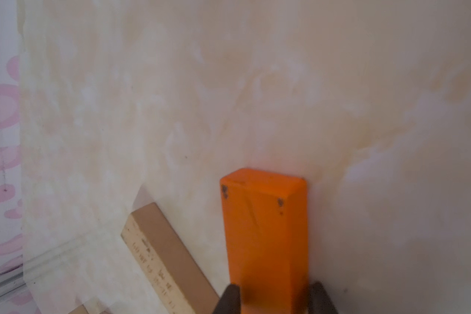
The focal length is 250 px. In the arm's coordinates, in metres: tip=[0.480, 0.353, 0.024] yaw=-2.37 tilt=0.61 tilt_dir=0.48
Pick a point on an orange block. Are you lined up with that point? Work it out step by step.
Orange block: pixel (265, 242)
Spot straight below the gripper: (272, 298)
Gap right in the image ≈ 0.000 m
Gap up in the image ≈ 0.026 m
Image right, in the arm's axes = (cos(yaw), sin(yaw)) = (cos(-2.37), sin(-2.37)) = (-0.717, -0.697)
Image up, in the arm's axes = (-sin(yaw), cos(yaw)) = (0.697, -0.717)
Move = gap right × image right + gap up × image up = 0.000 × (-0.717, -0.697) + 0.026 × (0.697, -0.717) = (0.018, -0.019) m
Target = tip + move = (0.480, 0.353) + (0.018, -0.019) = (0.498, 0.334) m
Distance to move = √(0.018² + (-0.019)²) = 0.026 m
Lined up (within 0.02 m)? 0.026 ≥ 0.02, so no
